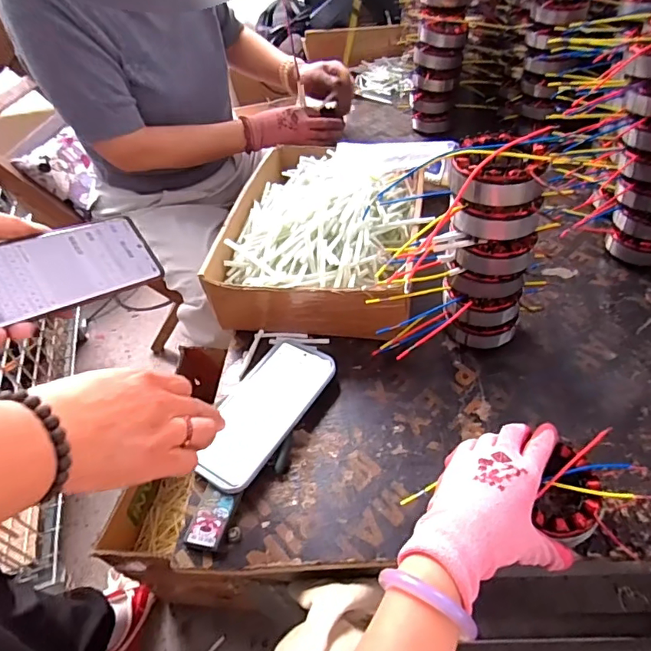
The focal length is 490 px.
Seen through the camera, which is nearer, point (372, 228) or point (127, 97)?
point (372, 228)

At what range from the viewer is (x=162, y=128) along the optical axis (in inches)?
32.18

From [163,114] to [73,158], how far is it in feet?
1.09

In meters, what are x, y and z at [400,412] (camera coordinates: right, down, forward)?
(0.082, 0.091, 0.514)

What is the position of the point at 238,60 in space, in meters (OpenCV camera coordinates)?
(-0.178, -0.553, 1.007)

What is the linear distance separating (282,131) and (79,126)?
0.32m

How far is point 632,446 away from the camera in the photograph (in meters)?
0.45

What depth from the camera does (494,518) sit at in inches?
13.25

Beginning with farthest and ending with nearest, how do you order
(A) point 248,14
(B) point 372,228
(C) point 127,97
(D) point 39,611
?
(A) point 248,14 → (C) point 127,97 → (D) point 39,611 → (B) point 372,228

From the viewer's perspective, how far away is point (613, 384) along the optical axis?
1.634ft

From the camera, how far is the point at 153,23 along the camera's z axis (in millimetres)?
777

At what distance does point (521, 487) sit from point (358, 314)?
0.25 m

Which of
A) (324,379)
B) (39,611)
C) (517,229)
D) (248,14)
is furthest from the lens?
(248,14)

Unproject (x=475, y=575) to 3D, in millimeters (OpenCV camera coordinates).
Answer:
(99, 162, 316)

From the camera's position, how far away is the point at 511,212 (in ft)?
1.37

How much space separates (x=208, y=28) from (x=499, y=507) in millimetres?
902

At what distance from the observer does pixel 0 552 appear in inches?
32.73

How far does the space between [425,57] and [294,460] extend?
71.4 centimetres

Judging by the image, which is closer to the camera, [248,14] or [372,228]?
[372,228]

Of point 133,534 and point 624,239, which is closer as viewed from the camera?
point 624,239

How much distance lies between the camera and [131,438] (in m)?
0.34

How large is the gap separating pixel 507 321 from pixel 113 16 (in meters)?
0.71

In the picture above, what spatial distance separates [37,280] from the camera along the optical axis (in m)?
0.43
